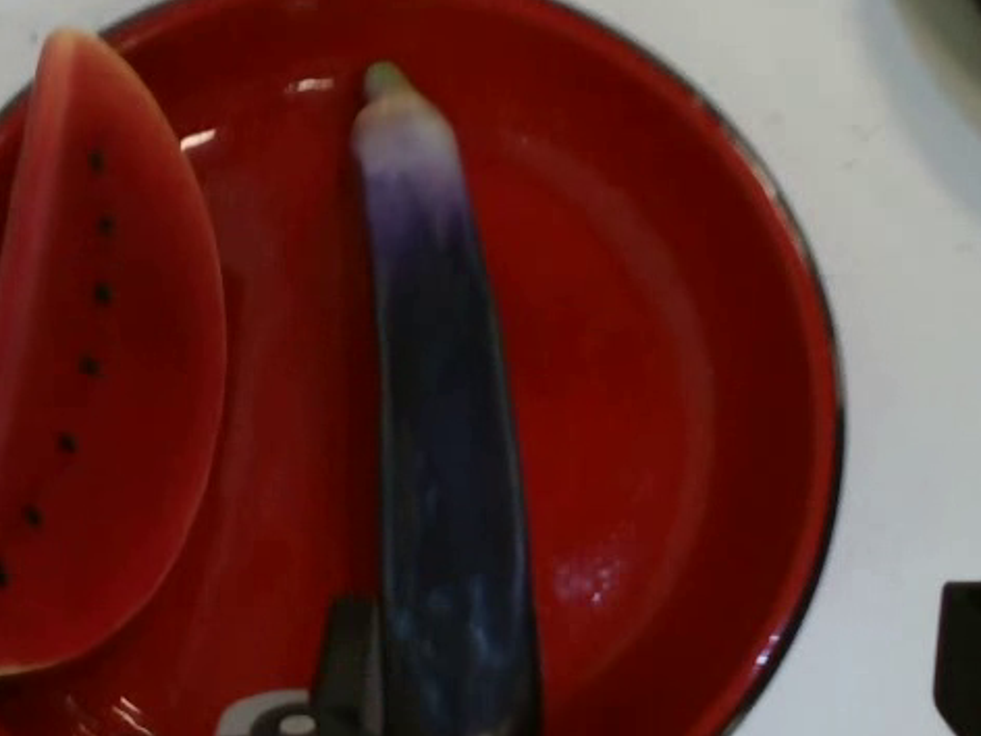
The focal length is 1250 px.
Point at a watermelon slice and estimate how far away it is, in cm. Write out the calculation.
Position in the image: (67, 366)
Endpoints: (26, 674), (161, 112)
Apparent size = sqrt((161 - 26)^2 + (674 - 112)^2) = 578 px
Physical size ≈ 14.0 cm
Depth = focal length * physical size / apparent size = 1250 * 14.0 / 578 = 30.3 cm
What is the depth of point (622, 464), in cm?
33.6
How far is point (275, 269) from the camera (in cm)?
35.6
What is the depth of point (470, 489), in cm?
29.6
